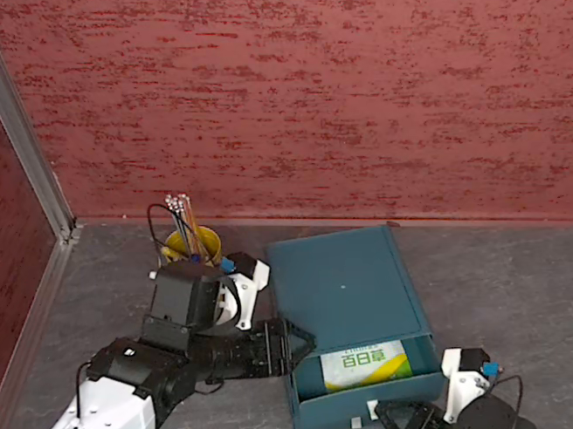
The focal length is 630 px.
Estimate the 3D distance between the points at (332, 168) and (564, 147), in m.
0.420
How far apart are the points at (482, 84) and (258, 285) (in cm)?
54.4
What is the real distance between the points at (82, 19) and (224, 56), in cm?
21.3
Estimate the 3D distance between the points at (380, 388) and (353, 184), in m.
0.547
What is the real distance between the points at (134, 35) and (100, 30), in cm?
5.1
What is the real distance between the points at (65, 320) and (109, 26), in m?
0.490
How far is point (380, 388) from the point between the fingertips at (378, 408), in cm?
3.2
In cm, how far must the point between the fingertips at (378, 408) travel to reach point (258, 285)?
21.0
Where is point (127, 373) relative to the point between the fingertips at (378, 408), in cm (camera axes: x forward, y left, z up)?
-21.0, 23.7, 7.3
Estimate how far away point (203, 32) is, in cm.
96.2
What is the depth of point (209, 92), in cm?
104.1
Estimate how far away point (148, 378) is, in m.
0.562
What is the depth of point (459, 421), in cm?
60.0
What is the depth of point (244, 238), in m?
1.226
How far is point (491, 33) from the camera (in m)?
0.960
